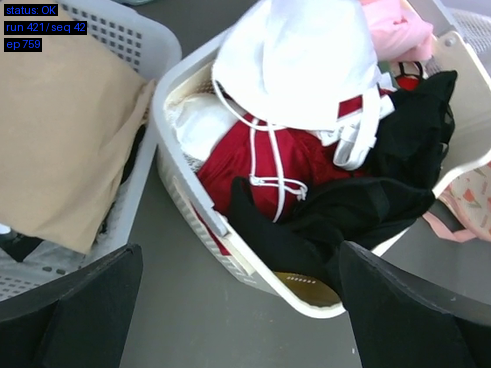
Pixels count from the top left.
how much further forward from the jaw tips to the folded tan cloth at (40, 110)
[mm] 208 mm.
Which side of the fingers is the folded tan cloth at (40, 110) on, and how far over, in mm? 199 mm left.
